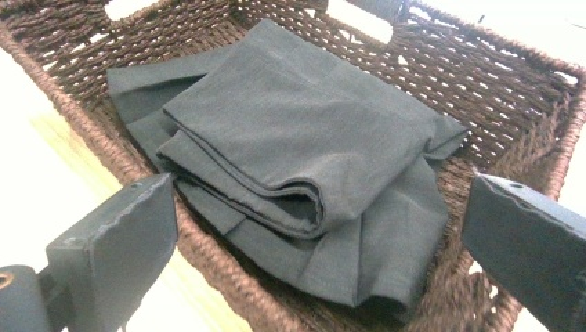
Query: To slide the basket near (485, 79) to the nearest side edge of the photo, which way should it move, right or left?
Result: right
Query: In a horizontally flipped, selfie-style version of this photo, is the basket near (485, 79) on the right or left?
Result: left
